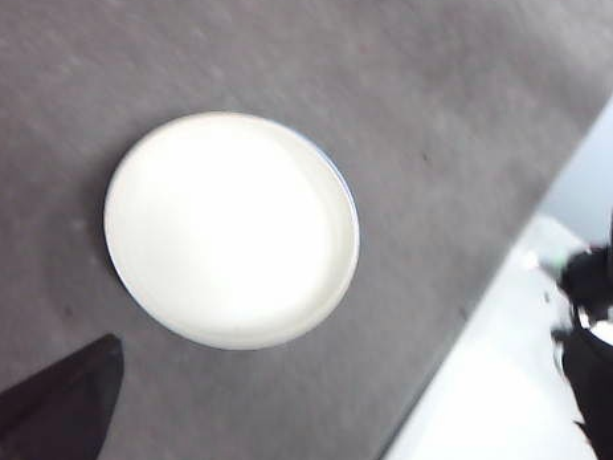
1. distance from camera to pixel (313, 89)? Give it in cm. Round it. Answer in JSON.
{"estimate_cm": 59}
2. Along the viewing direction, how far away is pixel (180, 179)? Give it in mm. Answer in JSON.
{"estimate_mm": 504}
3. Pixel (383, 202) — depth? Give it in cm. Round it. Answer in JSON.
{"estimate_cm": 57}
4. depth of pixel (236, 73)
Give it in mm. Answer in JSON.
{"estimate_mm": 568}
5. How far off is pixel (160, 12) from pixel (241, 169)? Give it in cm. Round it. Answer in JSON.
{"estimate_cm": 18}
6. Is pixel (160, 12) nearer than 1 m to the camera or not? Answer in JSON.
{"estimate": true}
